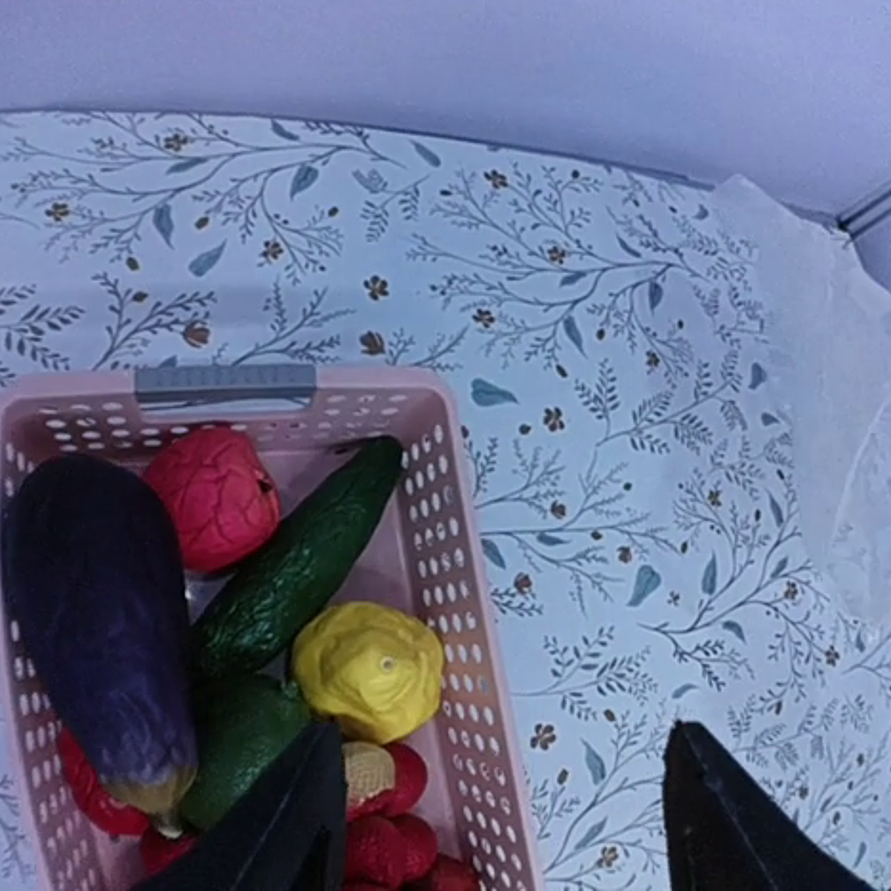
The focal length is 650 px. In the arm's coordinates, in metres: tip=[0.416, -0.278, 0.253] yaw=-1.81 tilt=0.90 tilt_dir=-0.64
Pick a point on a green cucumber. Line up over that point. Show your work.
Green cucumber: at (302, 559)
Going straight down, the gripper lands at: (303, 687)
Error right in the image ≈ -0.003 m
Error up in the image ≈ 0.059 m
Image right, in the arm's axes = (cos(yaw), sin(yaw)) = (cos(-1.81), sin(-1.81)) = (-0.237, -0.972)
Image up, in the arm's axes = (-sin(yaw), cos(yaw)) = (0.972, -0.237)
Move = error right × image right + error up × image up = -0.003 × (-0.237, -0.972) + 0.059 × (0.972, -0.237) = (0.058, -0.011) m
Goal = tip + move = (0.416, -0.278) + (0.058, -0.011) = (0.474, -0.289) m
Length of the move = √(0.058² + (-0.011)²) = 0.059 m
Already lined up (within 0.02 m)? 0.059 ≥ 0.02, so no
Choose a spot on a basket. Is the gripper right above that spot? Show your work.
Basket: at (453, 603)
Going straight down, the gripper lands at: (303, 687)
Error right in the image ≈ 0.068 m
Error up in the image ≈ 0.043 m
Image right, in the arm's axes = (cos(yaw), sin(yaw)) = (cos(-1.81), sin(-1.81)) = (-0.237, -0.972)
Image up, in the arm's axes = (-sin(yaw), cos(yaw)) = (0.972, -0.237)
Move = error right × image right + error up × image up = 0.068 × (-0.237, -0.972) + 0.043 × (0.972, -0.237) = (0.026, -0.076) m
Goal = tip + move = (0.416, -0.278) + (0.026, -0.076) = (0.442, -0.354) m
Length of the move = √(0.026² + (-0.076)²) = 0.080 m
Lined up (within 0.02 m)? 0.080 ≥ 0.02, so no
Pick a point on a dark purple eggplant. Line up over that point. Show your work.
Dark purple eggplant: at (102, 615)
Going straight down, the gripper lands at: (303, 687)
Error right in the image ≈ -0.085 m
Error up in the image ≈ 0.022 m
Image right, in the arm's axes = (cos(yaw), sin(yaw)) = (cos(-1.81), sin(-1.81)) = (-0.237, -0.972)
Image up, in the arm's axes = (-sin(yaw), cos(yaw)) = (0.972, -0.237)
Move = error right × image right + error up × image up = -0.085 × (-0.237, -0.972) + 0.022 × (0.972, -0.237) = (0.042, 0.077) m
Goal = tip + move = (0.416, -0.278) + (0.042, 0.077) = (0.458, -0.201) m
Length of the move = √(0.042² + 0.077²) = 0.088 m
Already lined up (within 0.02 m)? 0.088 ≥ 0.02, so no
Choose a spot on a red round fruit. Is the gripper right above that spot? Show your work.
Red round fruit: at (216, 493)
Going straight down, the gripper lands at: (303, 687)
Error right in the image ≈ -0.046 m
Error up in the image ≈ 0.080 m
Image right, in the arm's axes = (cos(yaw), sin(yaw)) = (cos(-1.81), sin(-1.81)) = (-0.237, -0.972)
Image up, in the arm's axes = (-sin(yaw), cos(yaw)) = (0.972, -0.237)
Move = error right × image right + error up × image up = -0.046 × (-0.237, -0.972) + 0.080 × (0.972, -0.237) = (0.089, 0.026) m
Goal = tip + move = (0.416, -0.278) + (0.089, 0.026) = (0.505, -0.252) m
Length of the move = √(0.089² + 0.026²) = 0.093 m
Lined up (within 0.02 m)? 0.093 ≥ 0.02, so no
